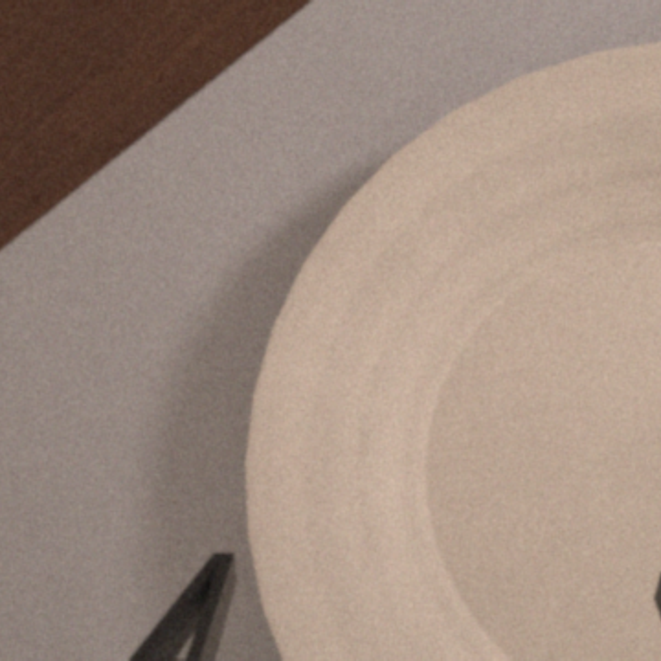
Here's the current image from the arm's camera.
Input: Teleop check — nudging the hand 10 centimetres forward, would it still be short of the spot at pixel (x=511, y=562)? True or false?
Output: False.
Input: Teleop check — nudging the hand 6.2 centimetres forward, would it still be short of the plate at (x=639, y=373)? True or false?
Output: True.
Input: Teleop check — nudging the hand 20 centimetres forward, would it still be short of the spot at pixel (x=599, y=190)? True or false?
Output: False.
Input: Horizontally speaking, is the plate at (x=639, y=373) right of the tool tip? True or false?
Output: True.
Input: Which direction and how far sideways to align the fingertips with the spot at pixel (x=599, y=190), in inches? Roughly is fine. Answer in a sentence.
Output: Compared with the fingertips, the spot at pixel (x=599, y=190) sits off to the side by 2 inches right.
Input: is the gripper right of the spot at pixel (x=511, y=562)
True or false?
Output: False.
